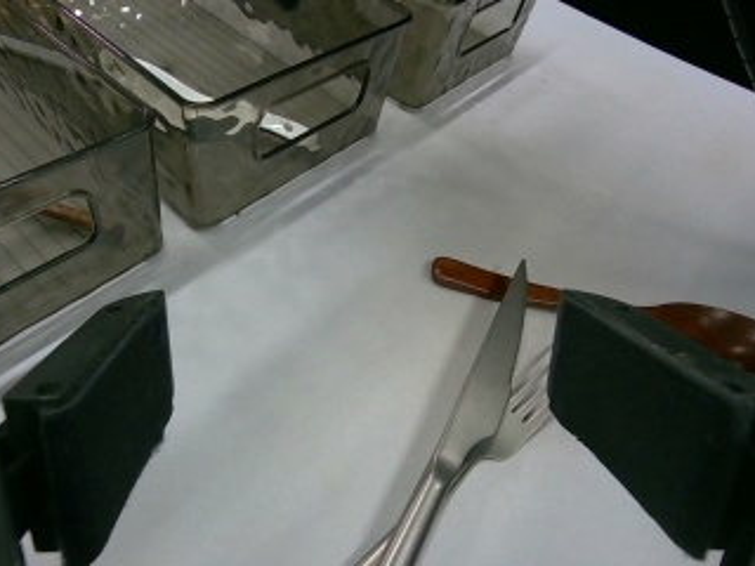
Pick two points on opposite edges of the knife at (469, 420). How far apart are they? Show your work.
Actual size: about 2.0 cm
Edge pixels: (452, 412), (494, 432)
Apparent size = sqrt((494 - 452)^2 + (432 - 412)^2) = 47 px
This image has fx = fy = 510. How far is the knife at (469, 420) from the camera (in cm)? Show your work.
Distance = focal length * actual size / apparent size = 510 * 2.0 / 47 = 21.7 cm
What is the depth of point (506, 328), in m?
0.24
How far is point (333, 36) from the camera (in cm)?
32.3
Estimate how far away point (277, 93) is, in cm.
23.1
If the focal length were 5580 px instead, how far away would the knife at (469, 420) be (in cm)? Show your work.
Distance = focal length * actual size / apparent size = 5580 * 2.0 / 47 = 237.4 cm
